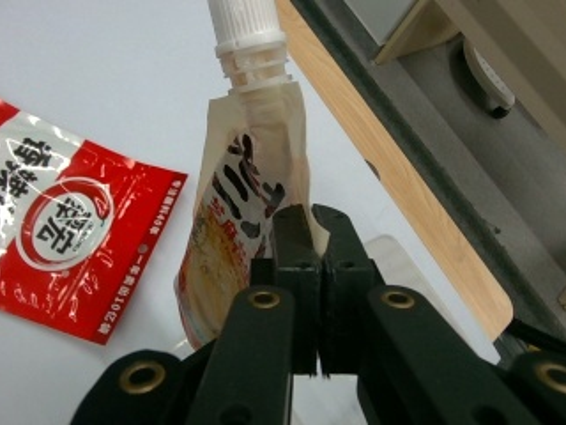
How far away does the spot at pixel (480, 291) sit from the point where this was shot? 0.476 metres
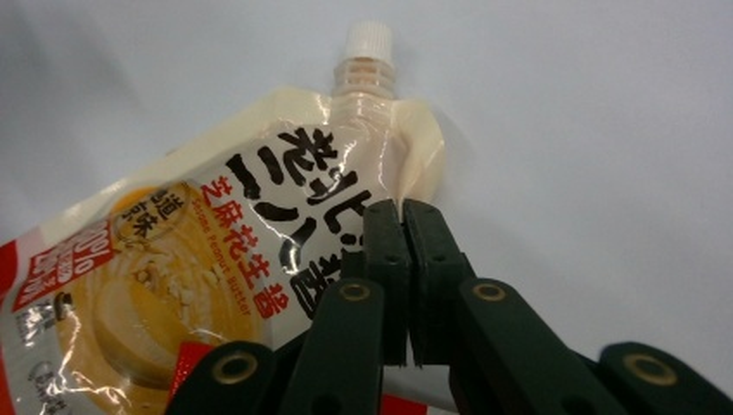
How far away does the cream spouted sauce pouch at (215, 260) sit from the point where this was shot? 0.105 metres
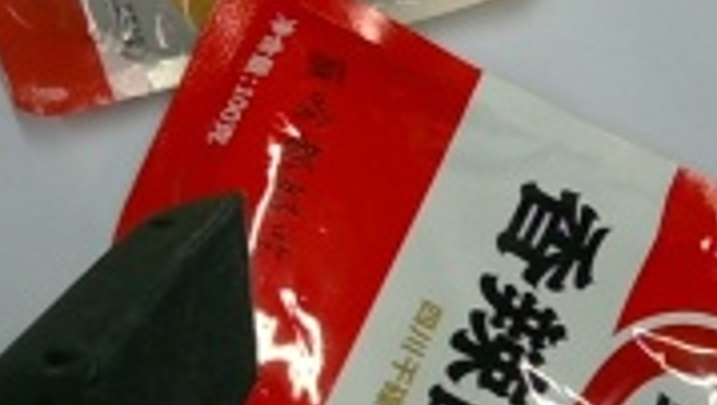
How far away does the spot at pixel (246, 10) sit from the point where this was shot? 0.219 metres
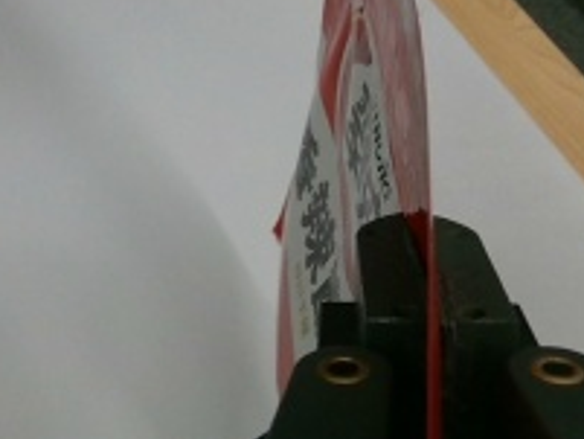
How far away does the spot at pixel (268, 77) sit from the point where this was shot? 0.428 metres
